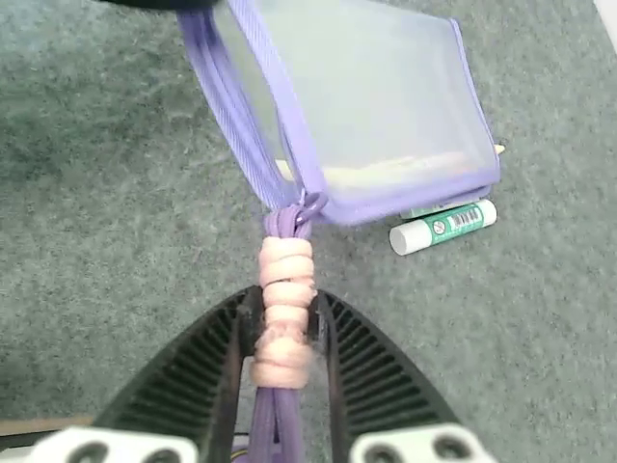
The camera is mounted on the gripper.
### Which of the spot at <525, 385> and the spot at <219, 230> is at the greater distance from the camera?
The farther one is the spot at <525, 385>.

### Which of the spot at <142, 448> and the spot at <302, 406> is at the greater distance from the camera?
The farther one is the spot at <302, 406>.

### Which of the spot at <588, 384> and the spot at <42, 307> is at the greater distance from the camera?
The farther one is the spot at <588, 384>.

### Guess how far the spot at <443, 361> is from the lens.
Close to 31.0 centimetres.

